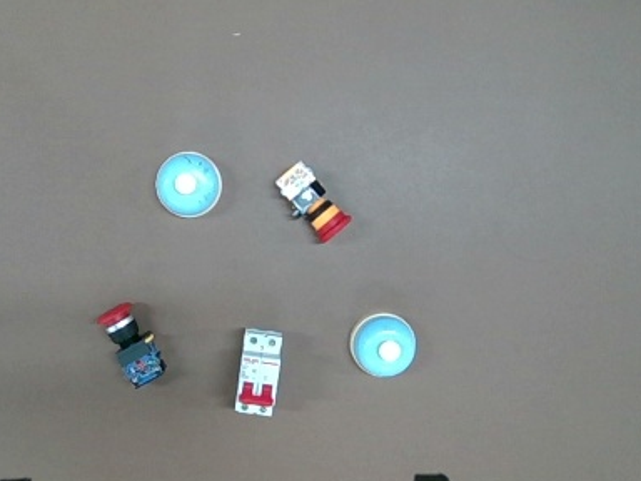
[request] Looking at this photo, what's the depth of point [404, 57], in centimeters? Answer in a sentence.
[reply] Point [404, 57] lies at roughly 64.8 cm from the camera.
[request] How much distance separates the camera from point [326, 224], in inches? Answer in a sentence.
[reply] Relative to the camera, point [326, 224] sits at a depth of 24.3 in.
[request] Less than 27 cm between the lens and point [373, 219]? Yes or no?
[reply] no
